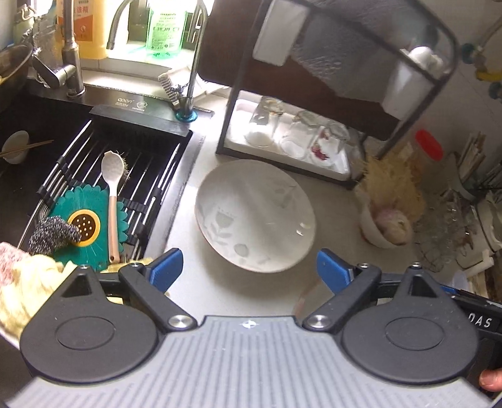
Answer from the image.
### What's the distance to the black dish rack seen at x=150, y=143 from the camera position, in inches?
The camera is 16.9 in from the black dish rack seen at x=150, y=143.

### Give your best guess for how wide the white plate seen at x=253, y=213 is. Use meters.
0.184 m

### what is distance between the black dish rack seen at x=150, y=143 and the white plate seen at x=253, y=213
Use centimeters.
Approximately 24.7 cm.

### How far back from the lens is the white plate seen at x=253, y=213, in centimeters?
Somewhere near 37.4 cm.

